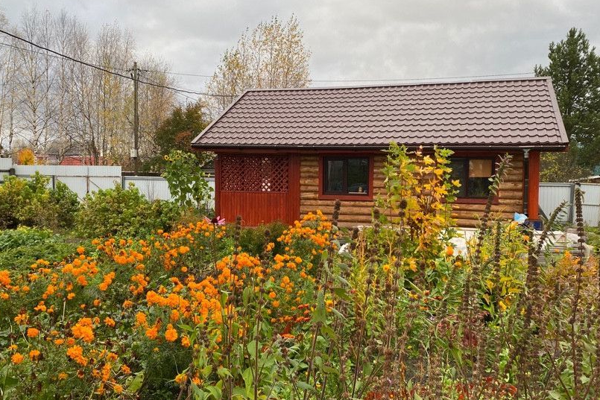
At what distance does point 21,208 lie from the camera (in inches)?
452

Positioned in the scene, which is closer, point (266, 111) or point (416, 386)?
point (416, 386)

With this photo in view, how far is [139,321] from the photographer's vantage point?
8.43ft

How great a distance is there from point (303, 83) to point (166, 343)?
23608 millimetres

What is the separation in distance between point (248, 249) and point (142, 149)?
28.7 m

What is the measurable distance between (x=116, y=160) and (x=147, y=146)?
3.27 meters

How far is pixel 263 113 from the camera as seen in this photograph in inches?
507

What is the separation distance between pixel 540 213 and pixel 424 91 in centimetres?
484

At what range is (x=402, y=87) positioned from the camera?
43.0 ft

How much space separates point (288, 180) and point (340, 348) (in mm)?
9573

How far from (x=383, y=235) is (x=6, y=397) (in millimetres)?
3749

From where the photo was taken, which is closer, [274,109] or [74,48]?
[274,109]

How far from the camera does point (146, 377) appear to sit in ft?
8.93

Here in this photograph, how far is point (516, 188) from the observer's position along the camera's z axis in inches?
393

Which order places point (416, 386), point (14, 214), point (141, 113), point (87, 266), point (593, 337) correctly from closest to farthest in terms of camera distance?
1. point (416, 386)
2. point (593, 337)
3. point (87, 266)
4. point (14, 214)
5. point (141, 113)

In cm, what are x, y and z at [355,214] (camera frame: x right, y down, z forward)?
(134, 36, 1097)

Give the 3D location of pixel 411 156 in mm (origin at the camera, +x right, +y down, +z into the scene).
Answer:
(2451, -970, 10158)

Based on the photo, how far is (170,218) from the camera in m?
10.9

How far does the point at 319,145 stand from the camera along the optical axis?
1082cm

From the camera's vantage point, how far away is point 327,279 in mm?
1595

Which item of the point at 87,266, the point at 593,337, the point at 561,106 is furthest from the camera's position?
the point at 561,106

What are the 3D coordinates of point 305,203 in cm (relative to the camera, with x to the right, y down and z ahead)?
(13, 9, 1124)

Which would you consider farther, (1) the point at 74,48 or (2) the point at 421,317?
(1) the point at 74,48
